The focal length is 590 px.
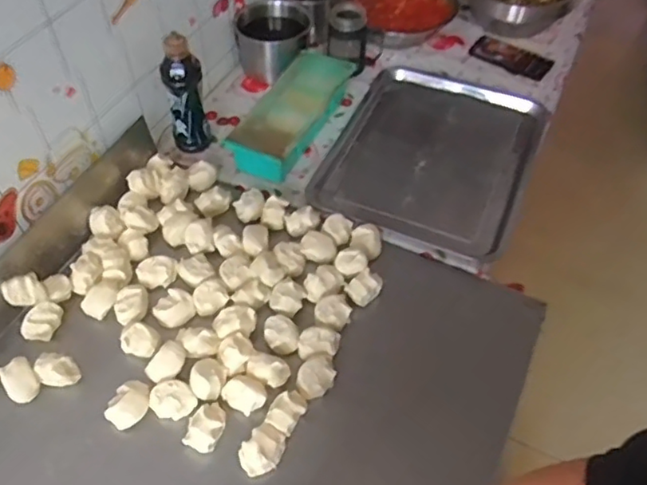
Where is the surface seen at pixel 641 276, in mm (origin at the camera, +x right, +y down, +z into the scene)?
(1030, 110, 1990)

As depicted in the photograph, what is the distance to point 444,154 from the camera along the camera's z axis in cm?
109.8

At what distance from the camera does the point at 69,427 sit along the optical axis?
29.47 inches

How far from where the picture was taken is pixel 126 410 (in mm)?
758

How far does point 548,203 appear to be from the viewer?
6.752ft

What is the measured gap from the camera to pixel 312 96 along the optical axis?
1.14m

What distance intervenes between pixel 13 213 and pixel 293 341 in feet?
1.44

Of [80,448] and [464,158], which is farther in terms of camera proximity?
[464,158]

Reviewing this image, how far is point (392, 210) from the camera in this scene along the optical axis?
1.01 metres

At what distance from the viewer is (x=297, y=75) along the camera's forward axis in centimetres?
112.3

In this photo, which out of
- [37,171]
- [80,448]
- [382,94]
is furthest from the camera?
[382,94]

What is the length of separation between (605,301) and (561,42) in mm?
986

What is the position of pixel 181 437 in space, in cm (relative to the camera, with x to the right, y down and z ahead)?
(-18.5, 25.4, 76.5)

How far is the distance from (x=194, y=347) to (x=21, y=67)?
43.3 cm

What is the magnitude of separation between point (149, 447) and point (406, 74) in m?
0.87

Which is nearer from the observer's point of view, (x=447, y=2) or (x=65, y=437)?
(x=65, y=437)

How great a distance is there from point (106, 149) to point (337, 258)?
41.8 cm

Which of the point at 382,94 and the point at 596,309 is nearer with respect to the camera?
the point at 382,94

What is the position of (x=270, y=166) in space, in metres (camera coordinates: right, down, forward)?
(-0.089, -0.129, 1.003)

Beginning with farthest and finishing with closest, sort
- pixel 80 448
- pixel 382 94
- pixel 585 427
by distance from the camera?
pixel 585 427
pixel 382 94
pixel 80 448

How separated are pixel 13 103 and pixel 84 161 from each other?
0.18 m

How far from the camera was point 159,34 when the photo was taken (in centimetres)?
99.2

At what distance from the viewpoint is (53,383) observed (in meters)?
0.77
